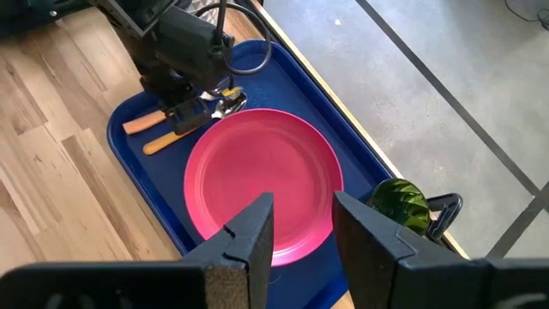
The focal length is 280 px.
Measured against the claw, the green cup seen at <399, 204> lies right.
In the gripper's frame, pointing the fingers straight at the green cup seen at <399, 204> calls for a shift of 161 millimetres to the right and 152 millimetres down.
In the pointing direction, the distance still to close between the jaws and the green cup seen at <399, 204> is 255 millimetres.
